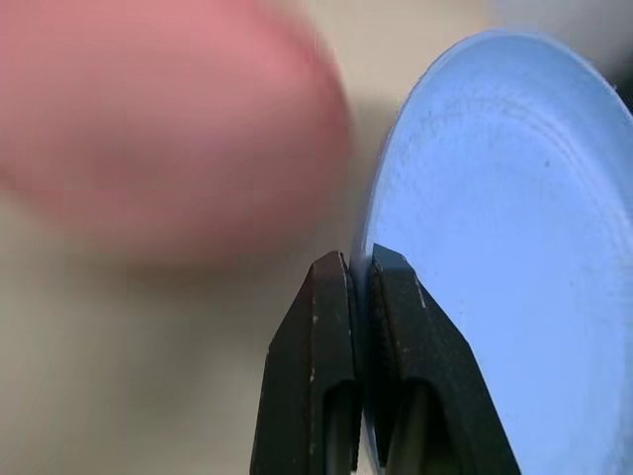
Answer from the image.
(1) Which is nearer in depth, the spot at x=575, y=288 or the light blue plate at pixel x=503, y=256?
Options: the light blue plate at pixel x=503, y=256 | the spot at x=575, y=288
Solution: the light blue plate at pixel x=503, y=256
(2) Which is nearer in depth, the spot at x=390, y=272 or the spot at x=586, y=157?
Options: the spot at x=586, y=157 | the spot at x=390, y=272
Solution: the spot at x=390, y=272
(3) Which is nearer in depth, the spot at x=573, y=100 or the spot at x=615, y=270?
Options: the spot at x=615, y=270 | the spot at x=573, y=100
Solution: the spot at x=573, y=100
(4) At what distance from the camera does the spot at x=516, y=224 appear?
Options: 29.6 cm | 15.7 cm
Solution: 15.7 cm
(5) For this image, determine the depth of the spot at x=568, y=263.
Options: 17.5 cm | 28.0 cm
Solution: 17.5 cm
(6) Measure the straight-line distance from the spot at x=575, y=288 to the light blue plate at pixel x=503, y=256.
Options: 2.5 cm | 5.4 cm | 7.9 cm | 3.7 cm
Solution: 5.4 cm
